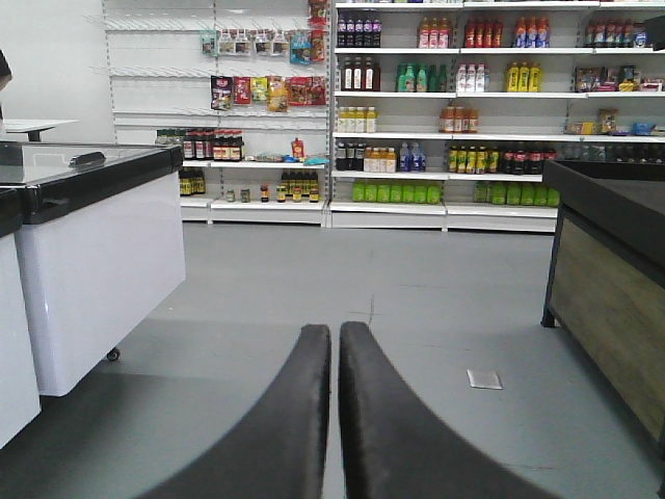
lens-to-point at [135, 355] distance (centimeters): 203
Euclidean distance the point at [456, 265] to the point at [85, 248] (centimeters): 230
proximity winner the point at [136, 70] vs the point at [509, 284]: point at [509, 284]
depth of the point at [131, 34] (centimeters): 401
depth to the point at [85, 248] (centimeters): 128
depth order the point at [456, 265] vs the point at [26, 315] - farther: point at [456, 265]
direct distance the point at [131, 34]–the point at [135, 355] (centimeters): 292
